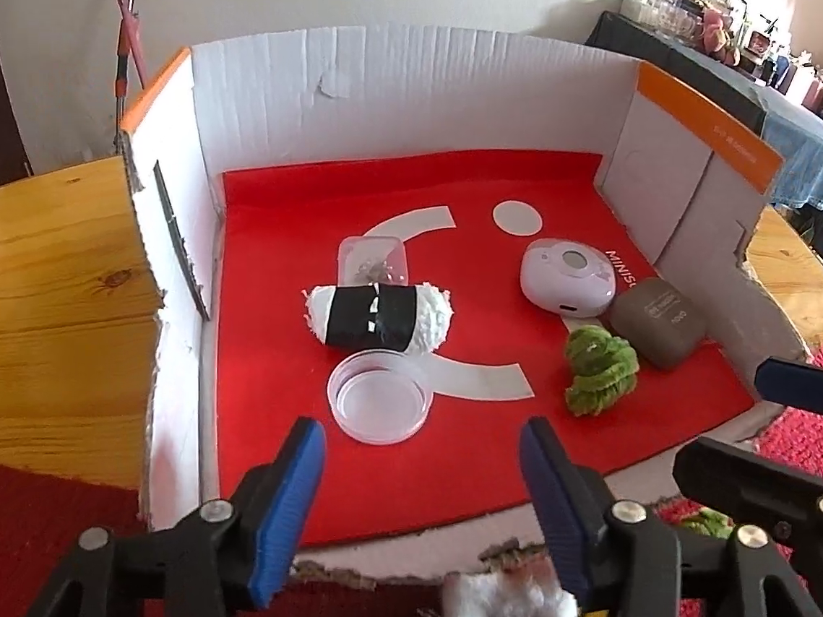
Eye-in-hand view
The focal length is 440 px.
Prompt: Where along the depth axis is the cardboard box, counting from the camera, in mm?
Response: 223 millimeters

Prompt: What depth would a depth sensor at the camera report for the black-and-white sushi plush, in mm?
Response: 185 millimeters

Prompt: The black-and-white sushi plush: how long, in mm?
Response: 61 millimeters

